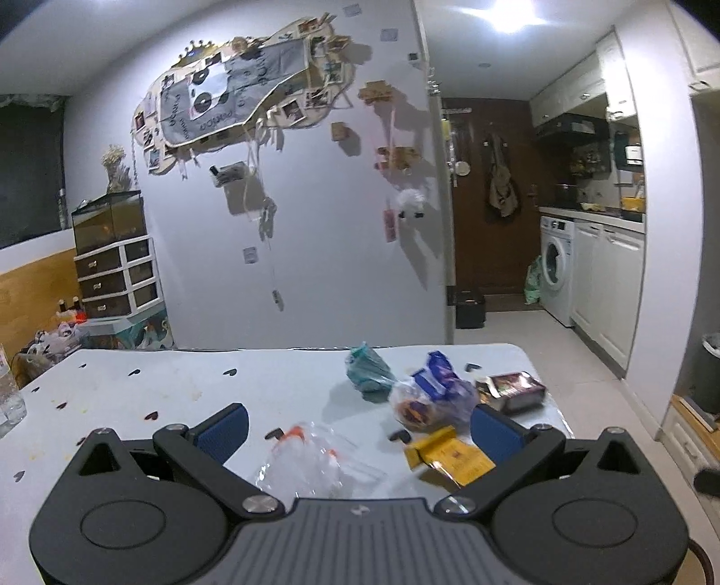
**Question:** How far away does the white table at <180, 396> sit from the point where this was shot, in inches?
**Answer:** 20.8

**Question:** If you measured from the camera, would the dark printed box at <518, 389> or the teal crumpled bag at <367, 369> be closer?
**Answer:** dark printed box

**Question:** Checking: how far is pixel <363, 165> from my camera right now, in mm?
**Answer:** 983

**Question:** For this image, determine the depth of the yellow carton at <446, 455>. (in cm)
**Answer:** 30.7

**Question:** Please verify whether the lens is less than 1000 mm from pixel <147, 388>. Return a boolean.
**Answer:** True

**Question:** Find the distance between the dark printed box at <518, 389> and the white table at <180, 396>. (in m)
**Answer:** 0.541

